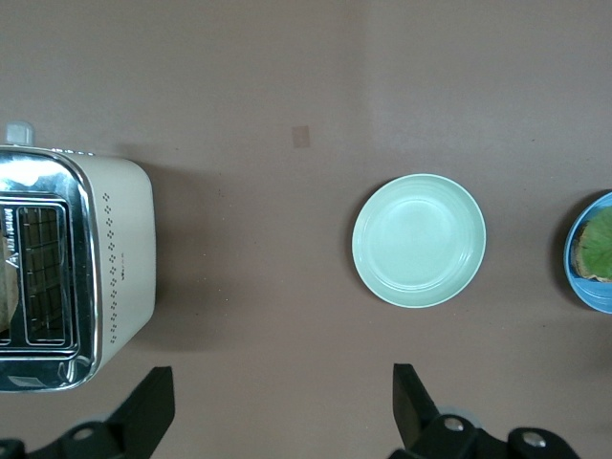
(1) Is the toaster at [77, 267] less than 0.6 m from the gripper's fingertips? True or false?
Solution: true
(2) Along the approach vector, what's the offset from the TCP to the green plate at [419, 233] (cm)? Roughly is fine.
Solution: 39 cm
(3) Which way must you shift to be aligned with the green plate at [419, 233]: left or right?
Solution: right
